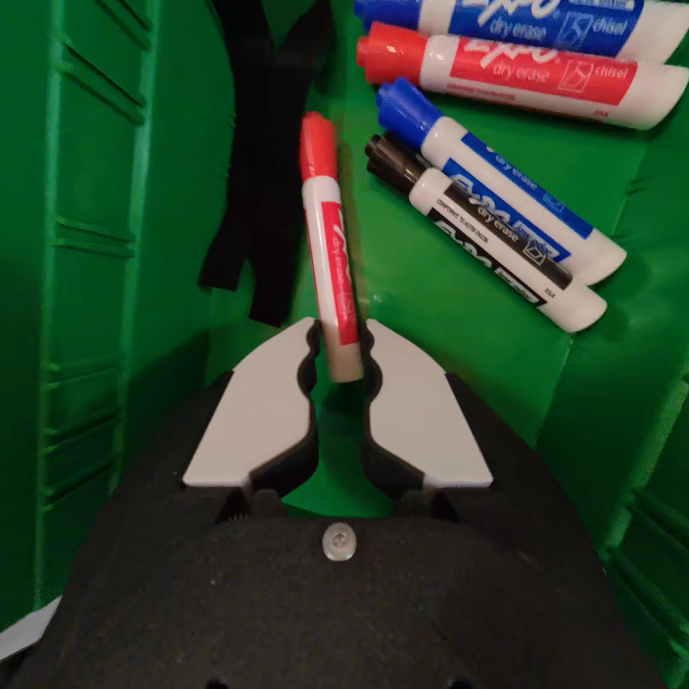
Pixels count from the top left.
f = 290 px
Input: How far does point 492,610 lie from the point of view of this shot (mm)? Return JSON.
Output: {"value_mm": 43}
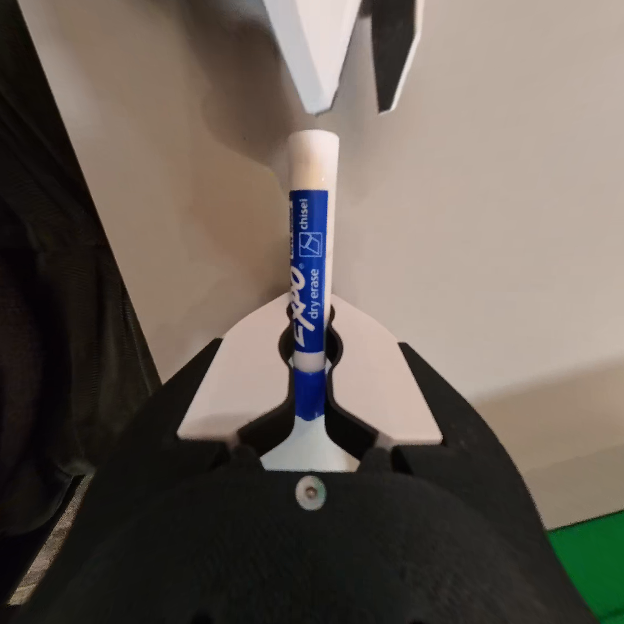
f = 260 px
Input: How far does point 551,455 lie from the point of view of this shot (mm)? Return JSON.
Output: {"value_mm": 194}
